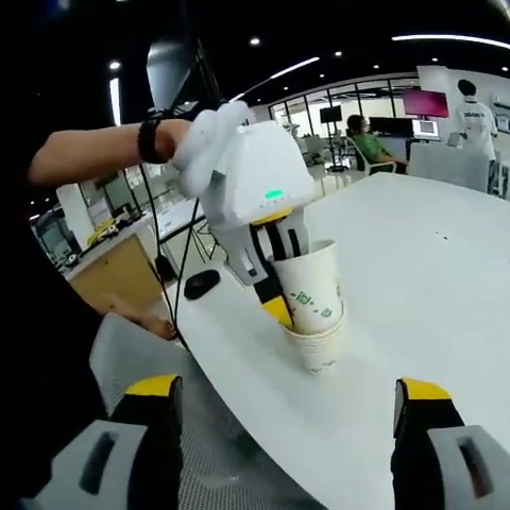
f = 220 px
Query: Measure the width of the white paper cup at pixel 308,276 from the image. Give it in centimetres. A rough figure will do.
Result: About 5 cm across.
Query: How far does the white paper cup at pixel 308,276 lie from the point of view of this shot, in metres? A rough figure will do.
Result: The depth is 0.20 m.
